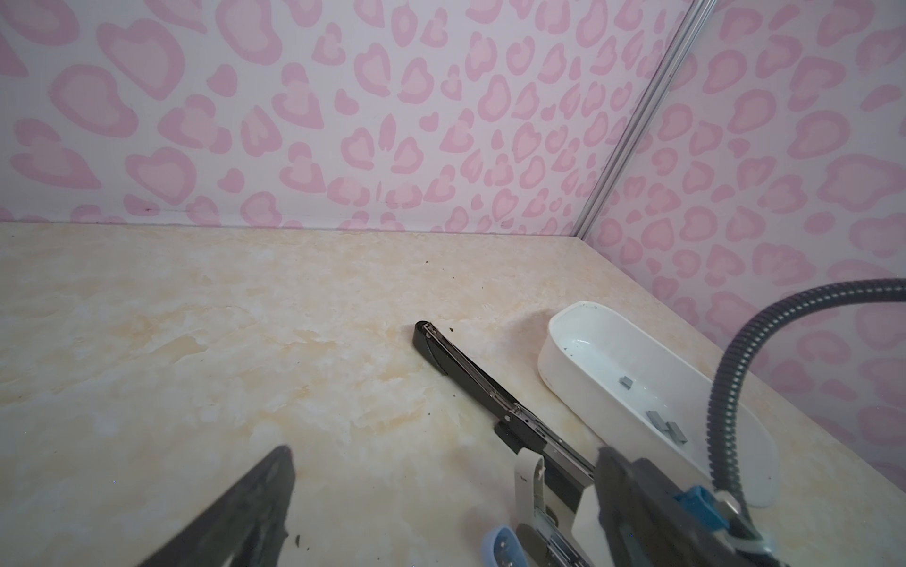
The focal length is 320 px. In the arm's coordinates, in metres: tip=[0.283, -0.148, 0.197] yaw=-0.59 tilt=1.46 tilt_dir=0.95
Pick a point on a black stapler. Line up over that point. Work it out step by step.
Black stapler: pixel (456, 365)
Where the gripper would land: below the picture
Gap right in the picture ≈ 0.067 m
Gap up in the picture ≈ 0.199 m
Picture right, in the arm's axes = (cos(yaw), sin(yaw)) = (cos(-0.59), sin(-0.59)) = (0.831, -0.556)
Picture up, in the arm's axes = (-sin(yaw), cos(yaw)) = (0.556, 0.831)
Move = gap right × picture right + gap up × picture up = 0.067 × (0.831, -0.556) + 0.199 × (0.556, 0.831) = (0.166, 0.128) m
New position = tip + move = (0.283, -0.148) + (0.166, 0.128) = (0.449, -0.020) m
Length of the move = √(0.166² + 0.128²) = 0.210 m
Lined up before moving (within 0.02 m)? 0.210 ≥ 0.02, so no
